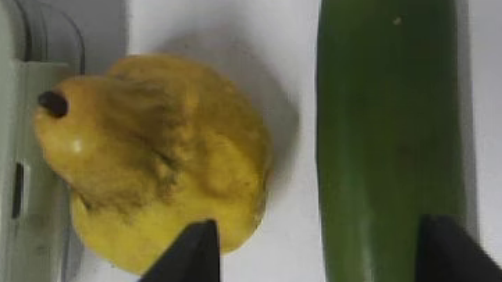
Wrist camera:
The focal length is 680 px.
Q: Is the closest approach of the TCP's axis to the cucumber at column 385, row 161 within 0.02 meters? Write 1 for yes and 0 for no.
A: 0
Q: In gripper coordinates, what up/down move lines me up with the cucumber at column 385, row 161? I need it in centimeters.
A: down by 2.0
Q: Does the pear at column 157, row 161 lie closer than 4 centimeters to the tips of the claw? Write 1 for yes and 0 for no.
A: 0
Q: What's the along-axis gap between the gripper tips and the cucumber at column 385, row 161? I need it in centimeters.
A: 7.8
